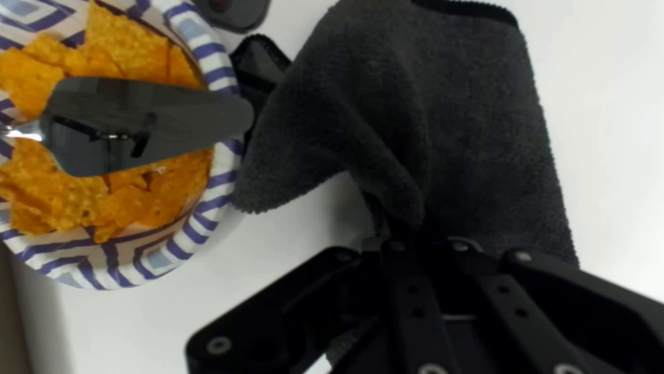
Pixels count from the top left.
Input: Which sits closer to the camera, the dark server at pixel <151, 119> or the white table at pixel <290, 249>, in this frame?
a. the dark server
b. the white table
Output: a. the dark server
